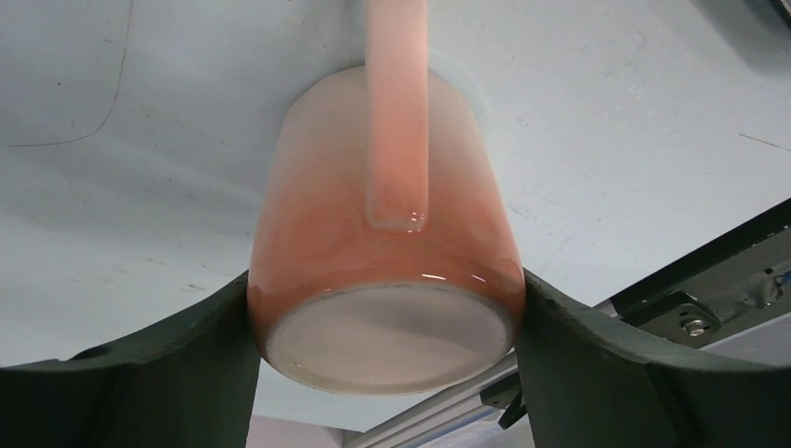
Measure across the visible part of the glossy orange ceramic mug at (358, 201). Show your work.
Physical span ~ 11.4 cm
Opposite edges: (323, 80), (415, 392)
Span in the image = sqrt((415 - 323)**2 + (392 - 80)**2) = 325 px
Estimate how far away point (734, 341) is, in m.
0.347
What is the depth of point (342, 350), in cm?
11.2
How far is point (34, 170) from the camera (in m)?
0.166
